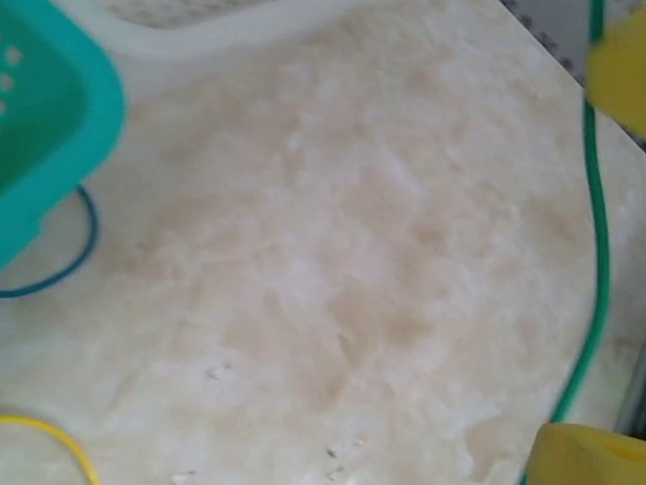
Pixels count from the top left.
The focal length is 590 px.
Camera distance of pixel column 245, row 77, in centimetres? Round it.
36 centimeters
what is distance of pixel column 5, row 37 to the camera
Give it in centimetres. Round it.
19 centimeters
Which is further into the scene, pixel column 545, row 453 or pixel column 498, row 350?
pixel column 498, row 350
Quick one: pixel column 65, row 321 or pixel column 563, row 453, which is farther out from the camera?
pixel column 65, row 321
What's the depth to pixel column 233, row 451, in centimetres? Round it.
27 centimeters
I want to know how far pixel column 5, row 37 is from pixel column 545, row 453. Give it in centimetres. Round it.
20 centimeters
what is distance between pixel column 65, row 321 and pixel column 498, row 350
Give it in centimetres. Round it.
26 centimeters
